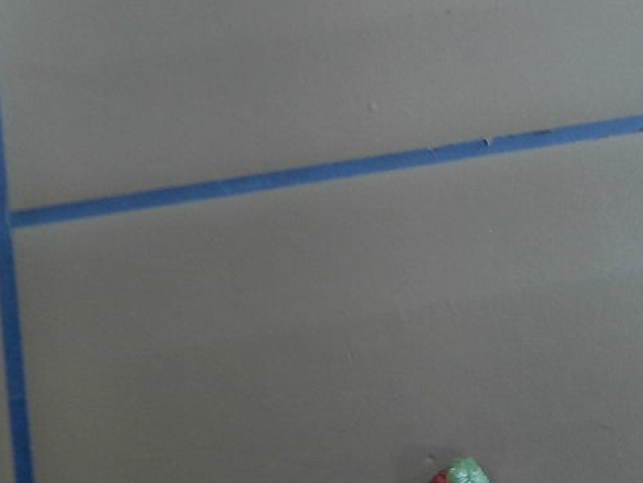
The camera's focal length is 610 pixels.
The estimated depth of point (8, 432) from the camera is 32 centimetres.
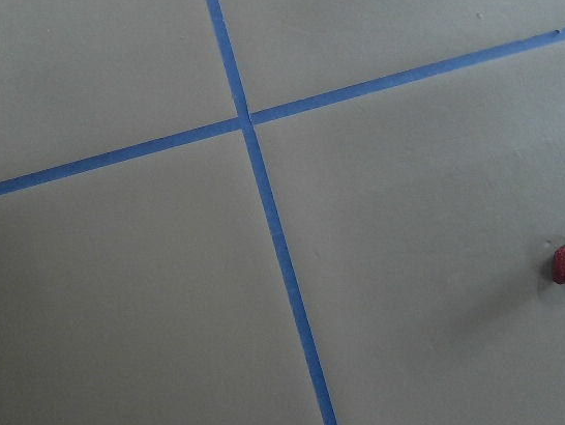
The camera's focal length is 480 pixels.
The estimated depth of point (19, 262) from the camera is 37 centimetres.
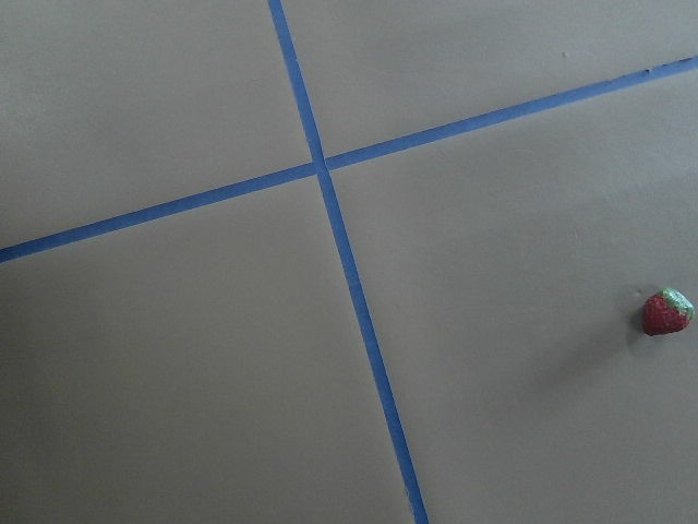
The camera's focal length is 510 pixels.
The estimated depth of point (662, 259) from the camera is 39 centimetres.
